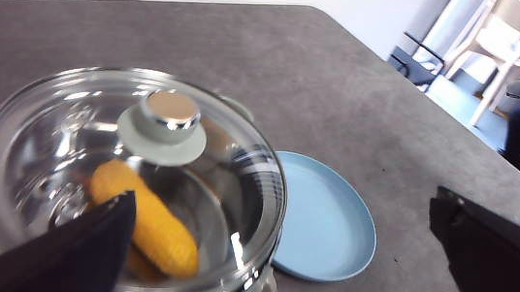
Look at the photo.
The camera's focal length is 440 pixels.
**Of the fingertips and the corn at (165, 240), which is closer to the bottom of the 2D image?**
the corn at (165, 240)

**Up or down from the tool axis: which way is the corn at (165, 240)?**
down

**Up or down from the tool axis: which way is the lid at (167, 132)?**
down

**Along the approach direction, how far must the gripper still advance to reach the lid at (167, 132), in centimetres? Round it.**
19 cm

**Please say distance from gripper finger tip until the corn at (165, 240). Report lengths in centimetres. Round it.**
27 cm

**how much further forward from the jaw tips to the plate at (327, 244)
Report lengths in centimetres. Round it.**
34 cm

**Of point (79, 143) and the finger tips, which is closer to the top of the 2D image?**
point (79, 143)

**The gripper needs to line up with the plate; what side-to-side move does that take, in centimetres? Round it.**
5 cm to the right

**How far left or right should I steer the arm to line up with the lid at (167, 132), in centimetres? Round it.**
9 cm to the left

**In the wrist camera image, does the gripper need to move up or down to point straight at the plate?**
down

